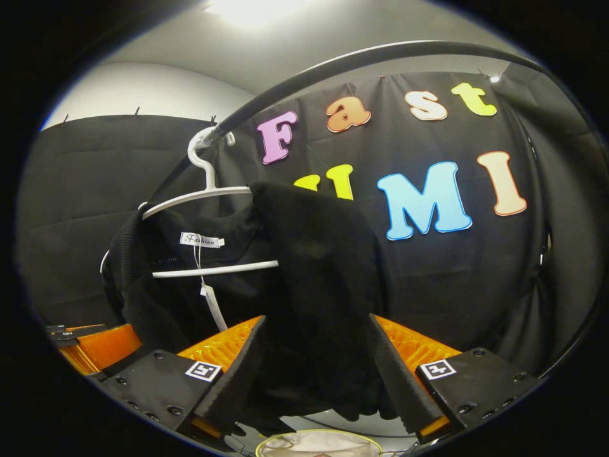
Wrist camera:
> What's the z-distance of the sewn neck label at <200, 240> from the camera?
210mm
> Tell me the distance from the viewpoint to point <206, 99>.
1820mm
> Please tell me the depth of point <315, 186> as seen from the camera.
910mm
